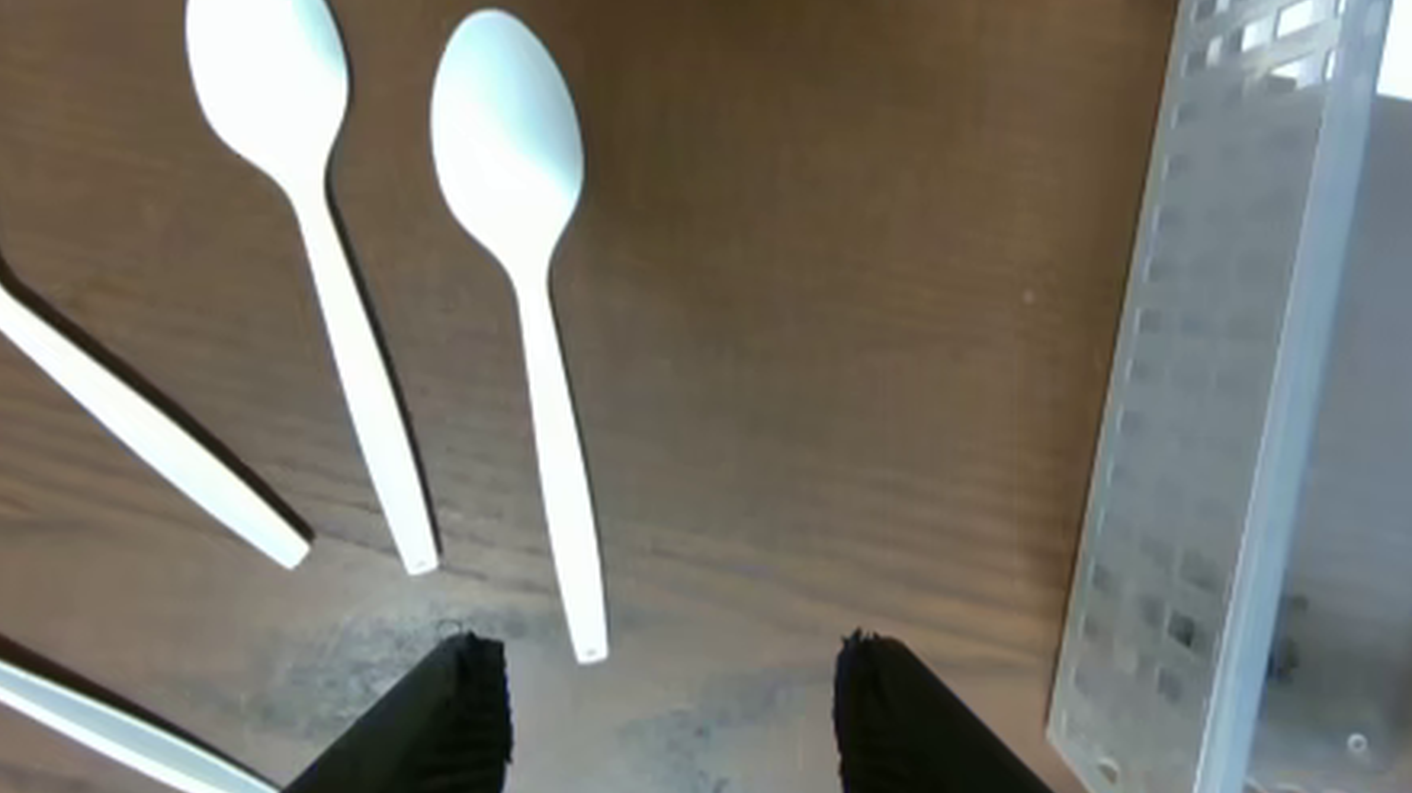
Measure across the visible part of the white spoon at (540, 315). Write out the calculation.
Actual size ≈ 16.9 cm
Edges: (480, 15), (607, 651)
Size in the image = √((607 − 480)² + (651 − 15)²) = 649 px
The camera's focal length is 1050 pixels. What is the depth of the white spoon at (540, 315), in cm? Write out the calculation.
Depth = focal length × actual size ÷ size in the image = 1050 × 16.9 ÷ 649 = 27.3 cm
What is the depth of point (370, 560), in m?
0.270
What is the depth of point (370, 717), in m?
0.076
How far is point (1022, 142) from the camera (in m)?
0.281
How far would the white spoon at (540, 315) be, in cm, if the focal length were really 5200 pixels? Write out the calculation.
Depth = focal length × actual size ÷ size in the image = 5200 × 16.9 ÷ 649 = 135.4 cm
